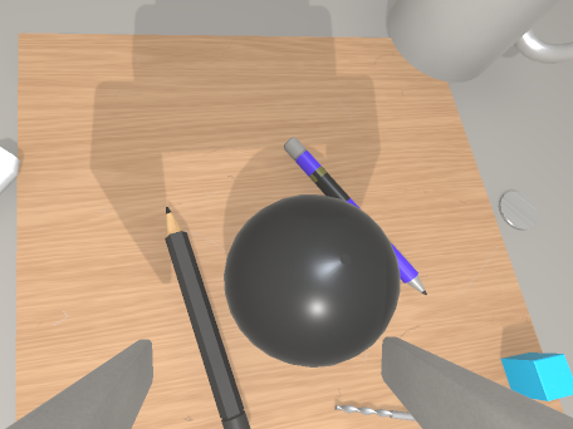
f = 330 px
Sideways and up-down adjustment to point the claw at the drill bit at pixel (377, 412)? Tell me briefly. It needs 55 millimetres to the right and 45 millimetres down.
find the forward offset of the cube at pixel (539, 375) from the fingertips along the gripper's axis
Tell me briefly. 42 millimetres or so.
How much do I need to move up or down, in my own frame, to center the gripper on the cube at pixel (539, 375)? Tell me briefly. Go 28 millimetres down.
